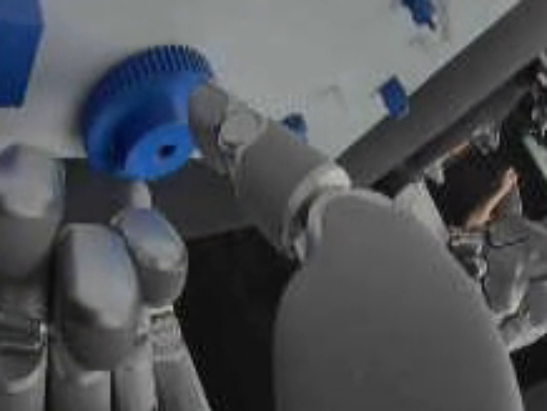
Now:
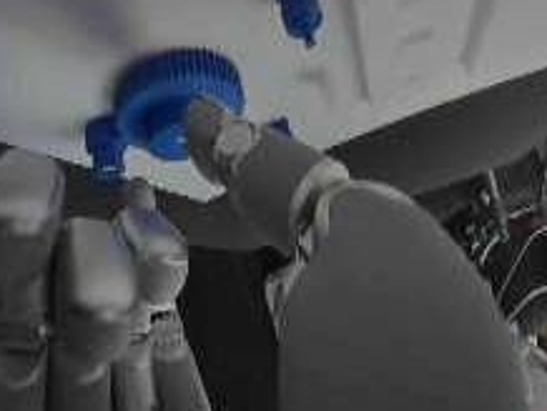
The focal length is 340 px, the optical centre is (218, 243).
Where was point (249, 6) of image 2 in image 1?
[388, 12]
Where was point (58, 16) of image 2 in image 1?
[287, 50]
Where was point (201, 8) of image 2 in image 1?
[363, 22]
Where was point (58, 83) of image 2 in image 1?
[269, 97]
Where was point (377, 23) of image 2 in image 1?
out of view
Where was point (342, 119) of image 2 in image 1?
[430, 60]
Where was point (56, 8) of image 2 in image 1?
[287, 46]
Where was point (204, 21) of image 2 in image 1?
[363, 29]
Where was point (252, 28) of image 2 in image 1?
[387, 24]
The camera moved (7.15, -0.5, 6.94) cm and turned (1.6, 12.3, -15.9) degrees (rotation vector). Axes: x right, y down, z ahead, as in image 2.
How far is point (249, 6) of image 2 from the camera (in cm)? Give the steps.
Match in image 1: (388, 12)
Lens distortion: too large to triangulate
Estimated depth: about 11.2 cm
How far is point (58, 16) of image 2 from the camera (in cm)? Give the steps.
Match in image 1: (287, 50)
Lens distortion: too large to triangulate
Estimated depth: about 9.5 cm
